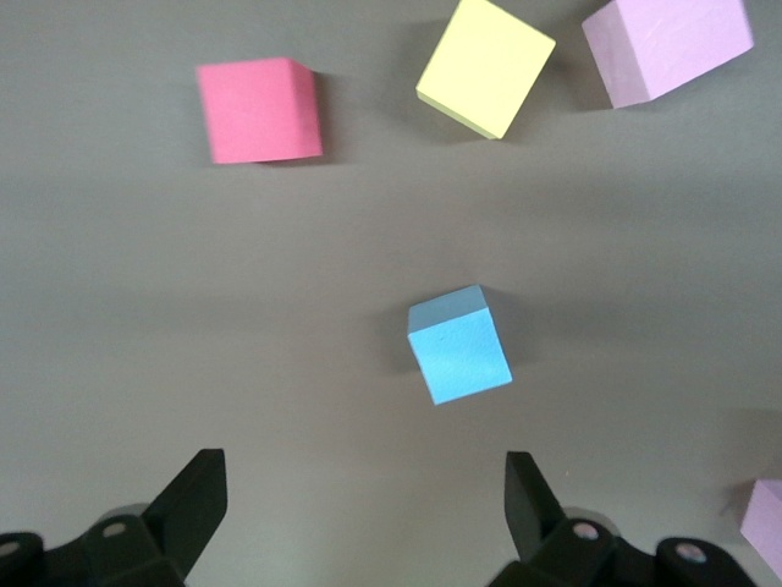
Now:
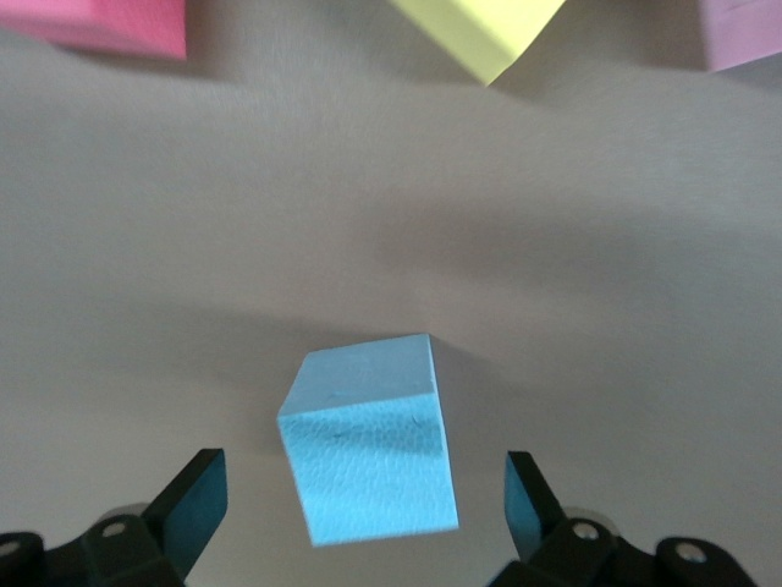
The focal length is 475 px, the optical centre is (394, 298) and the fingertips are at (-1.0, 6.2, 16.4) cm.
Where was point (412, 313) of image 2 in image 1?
[467, 274]
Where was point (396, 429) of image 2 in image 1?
[471, 330]
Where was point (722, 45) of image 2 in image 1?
[615, 96]
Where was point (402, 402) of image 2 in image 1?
[472, 315]
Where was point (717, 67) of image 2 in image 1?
[618, 105]
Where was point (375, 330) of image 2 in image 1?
[447, 289]
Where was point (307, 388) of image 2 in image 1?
[418, 321]
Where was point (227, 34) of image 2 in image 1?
[343, 138]
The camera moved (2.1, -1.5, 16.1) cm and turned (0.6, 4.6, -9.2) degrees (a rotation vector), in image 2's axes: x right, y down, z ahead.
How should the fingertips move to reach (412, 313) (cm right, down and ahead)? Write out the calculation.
In image 1: (467, 274)
Lens distortion: small
Without the rotation = (467, 274) rotated by (-0.6, -4.6, 9.2) degrees = (431, 288)
Disparity in y = 288 - 313 = -25 px
Pixels from centre = 288 - 298 = -10 px
Depth = (focal length × move down - pixels from centre × move ahead) / disparity = (475 × (-1.5) - (-10) × 16.1) / (-25) = (-712.5 - (-161)) / (-25) = -551.5 / (-25) = 22.1 cm
Right of the camera = (x - centre x) × depth / focal length = (412 - 394) × 22.1 / 475 = 0.8 cm
Down from the camera = (y - centre y) × depth / focal length = (313 - 298) × 22.1 / 475 = 0.7 cm
From the fingertips = (right, down, depth) - fingertips = (0.8, 0.7, 22.1) - (-1.0, 6.2, 16.4) = (1.8, -5.5, 5.7) cm
Between the fingers? no
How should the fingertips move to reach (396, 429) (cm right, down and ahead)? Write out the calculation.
In image 1: (471, 330)
Lens distortion: small
Without the rotation = (471, 330) rotated by (-0.6, -4.6, 9.2) degrees = (426, 343)
Disparity in y = 343 - 429 = -86 px
Pixels from centre = 343 - 298 = 45 px
Depth = (focal length × move down - pixels from centre × move ahead) / disparity = (475 × (-1.5) - 45 × 16.1) / (-86) = (-712.5 - 724.5) / (-86) = -1437 / (-86) = 16.7 cm
Right of the camera = (x - centre x) × depth / focal length = (396 - 394) × 16.7 / 475 = 0.1 cm
Down from the camera = (y - centre y) × depth / focal length = (429 - 298) × 16.7 / 475 = 4.6 cm
From the fingertips = (right, down, depth) - fingertips = (0.1, 4.6, 16.7) - (-1.0, 6.2, 16.4) = (1.1, -1.6, 0.3) cm
Between the fingers? maybe
